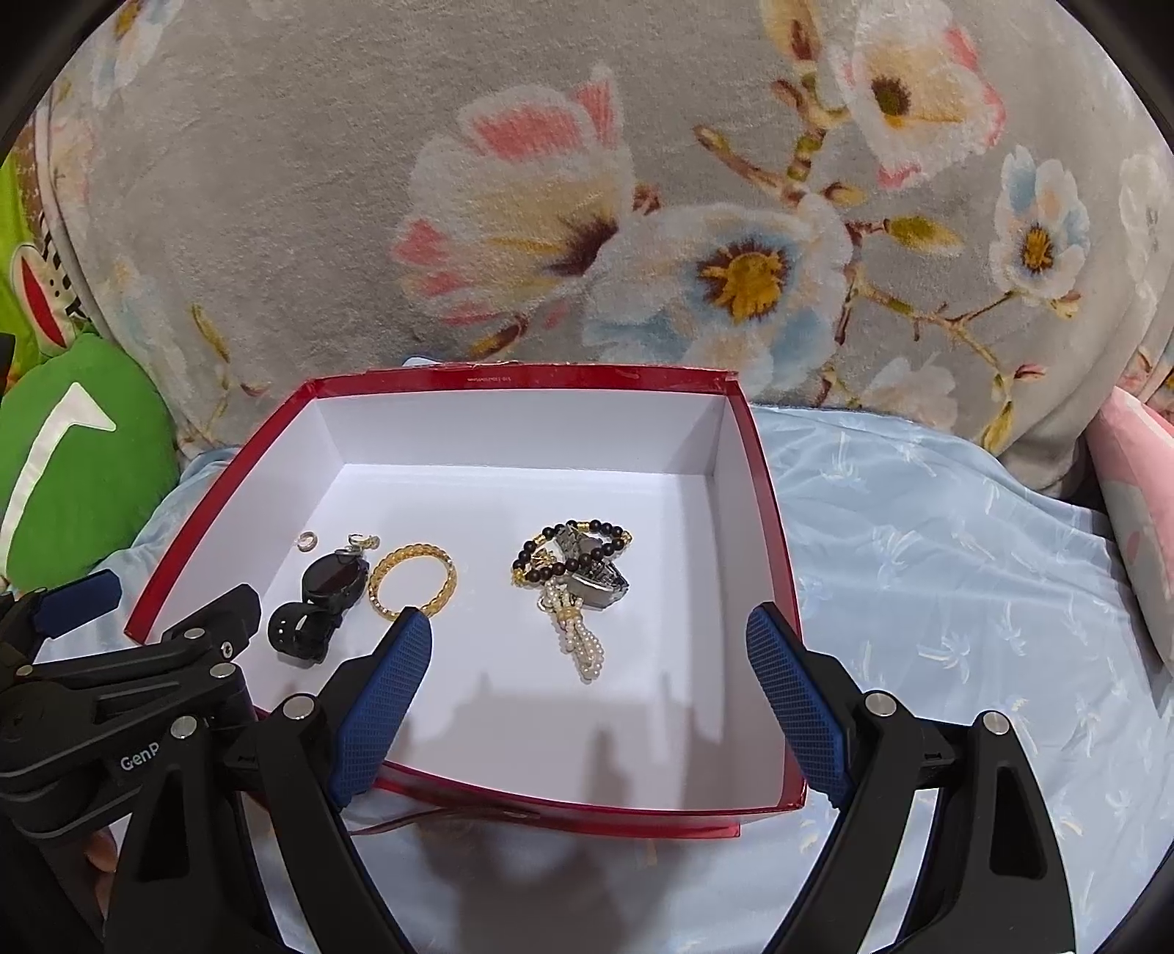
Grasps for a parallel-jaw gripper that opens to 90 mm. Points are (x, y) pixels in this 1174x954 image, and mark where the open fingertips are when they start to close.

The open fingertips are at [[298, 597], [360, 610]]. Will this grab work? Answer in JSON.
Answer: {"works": true}

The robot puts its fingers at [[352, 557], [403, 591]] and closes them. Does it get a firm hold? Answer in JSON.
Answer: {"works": false, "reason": "finger_hits_object"}

